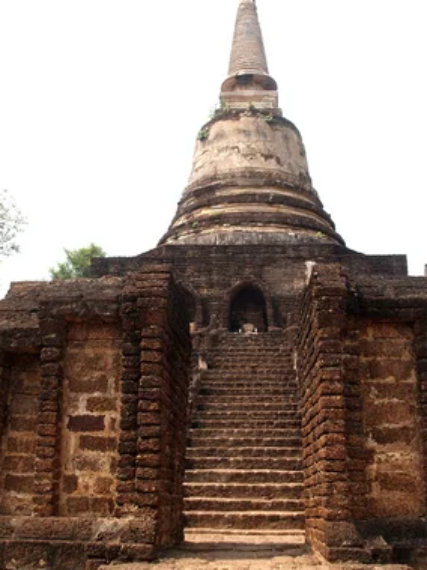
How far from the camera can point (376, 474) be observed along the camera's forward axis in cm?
768

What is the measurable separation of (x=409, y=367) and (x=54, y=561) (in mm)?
4089

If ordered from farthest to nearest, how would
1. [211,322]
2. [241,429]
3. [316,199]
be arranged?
[316,199] > [211,322] > [241,429]

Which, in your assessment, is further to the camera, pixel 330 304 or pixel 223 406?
pixel 223 406

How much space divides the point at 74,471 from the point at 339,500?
8.99ft

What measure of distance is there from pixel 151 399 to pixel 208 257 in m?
12.7

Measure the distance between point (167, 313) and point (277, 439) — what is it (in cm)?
501

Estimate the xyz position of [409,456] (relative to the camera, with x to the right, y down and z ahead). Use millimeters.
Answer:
(2047, 1782, 7726)

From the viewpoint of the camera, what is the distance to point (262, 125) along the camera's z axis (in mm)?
24395

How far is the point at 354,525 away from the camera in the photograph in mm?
7158

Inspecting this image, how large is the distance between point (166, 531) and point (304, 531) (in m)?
2.50

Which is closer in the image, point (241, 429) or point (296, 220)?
point (241, 429)

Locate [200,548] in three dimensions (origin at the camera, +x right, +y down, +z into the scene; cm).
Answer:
(-14, 299, 857)

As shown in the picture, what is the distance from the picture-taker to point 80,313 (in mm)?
8116

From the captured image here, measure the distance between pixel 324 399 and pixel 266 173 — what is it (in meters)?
16.1

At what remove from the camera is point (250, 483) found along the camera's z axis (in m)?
11.2

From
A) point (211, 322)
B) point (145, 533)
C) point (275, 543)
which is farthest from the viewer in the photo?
point (211, 322)

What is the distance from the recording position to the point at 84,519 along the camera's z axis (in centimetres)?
748

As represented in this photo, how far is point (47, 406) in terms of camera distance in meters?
7.90

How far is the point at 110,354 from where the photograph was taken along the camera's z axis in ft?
26.6

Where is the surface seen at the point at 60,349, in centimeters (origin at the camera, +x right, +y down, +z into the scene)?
(-166, 70, 812)

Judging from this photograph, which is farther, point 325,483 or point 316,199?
point 316,199

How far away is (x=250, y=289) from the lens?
65.2 feet
